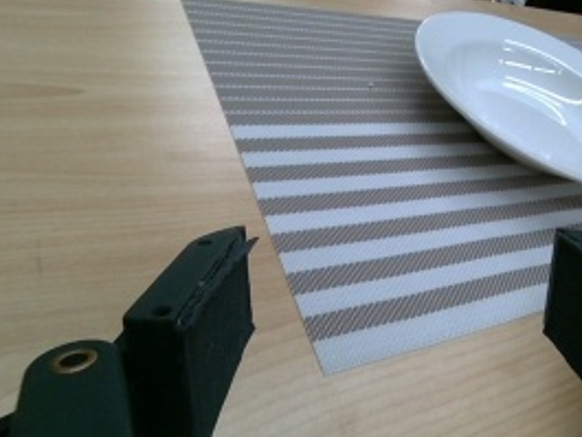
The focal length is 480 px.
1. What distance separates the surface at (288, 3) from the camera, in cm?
39.5 cm
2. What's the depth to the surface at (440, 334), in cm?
20.3 cm
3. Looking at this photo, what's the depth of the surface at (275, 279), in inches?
8.2 in
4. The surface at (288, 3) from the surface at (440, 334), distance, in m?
0.304 m
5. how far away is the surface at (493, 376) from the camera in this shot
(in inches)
7.6 in
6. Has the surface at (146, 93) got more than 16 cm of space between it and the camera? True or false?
true
